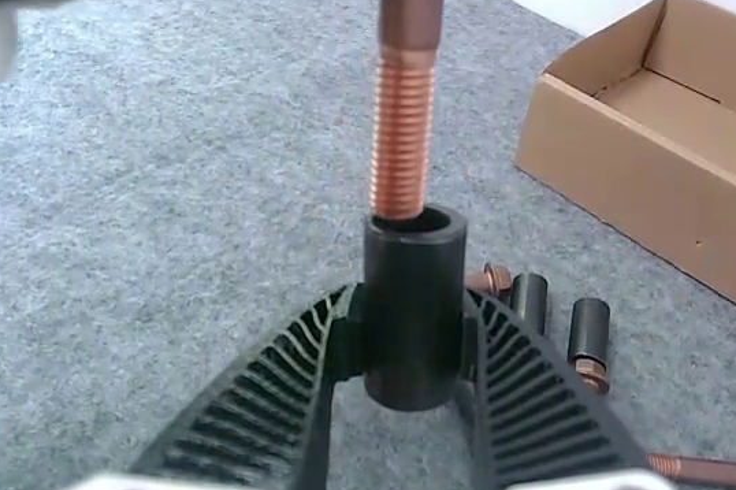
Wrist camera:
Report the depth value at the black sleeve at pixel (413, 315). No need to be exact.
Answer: About 0.12 m
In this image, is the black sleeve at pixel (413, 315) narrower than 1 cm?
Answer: No
